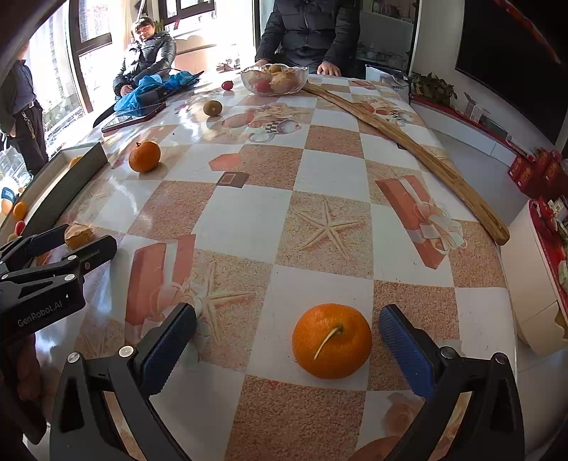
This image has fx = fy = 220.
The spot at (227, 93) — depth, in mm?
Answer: 345 millimeters
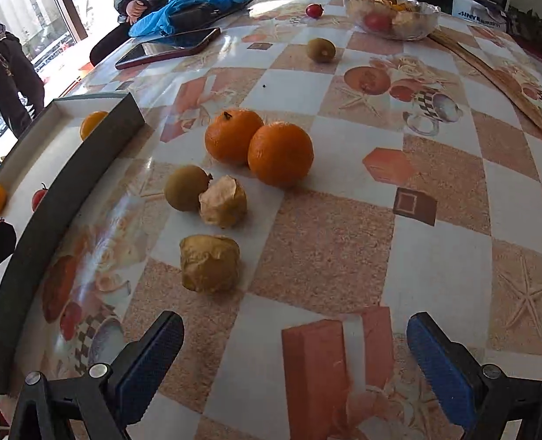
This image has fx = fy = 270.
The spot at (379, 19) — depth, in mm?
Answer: 228 millimeters
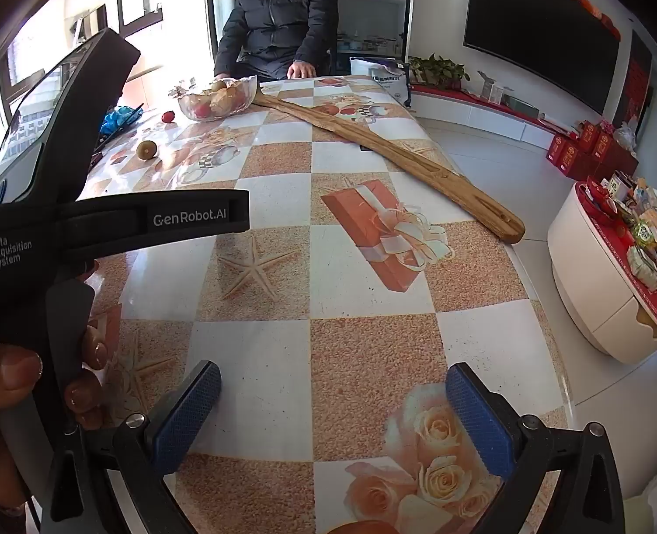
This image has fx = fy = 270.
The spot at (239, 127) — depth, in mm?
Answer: 296 millimeters
